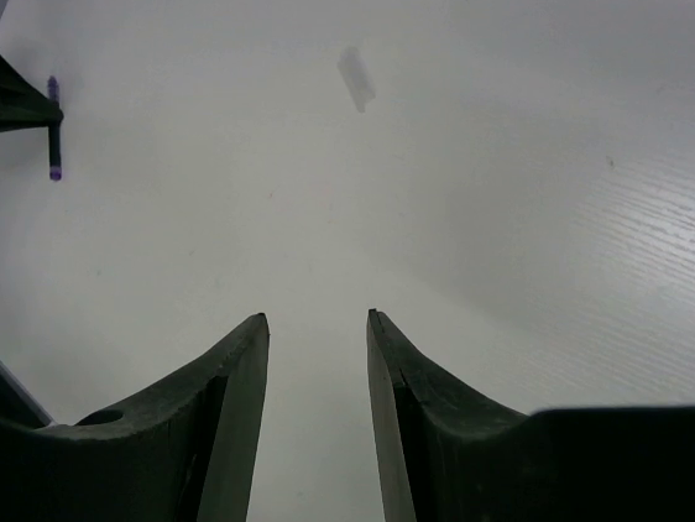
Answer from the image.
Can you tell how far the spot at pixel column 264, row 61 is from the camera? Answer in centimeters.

37.1

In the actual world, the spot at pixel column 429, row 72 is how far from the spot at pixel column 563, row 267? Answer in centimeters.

14.7

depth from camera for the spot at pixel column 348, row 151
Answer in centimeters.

32.7

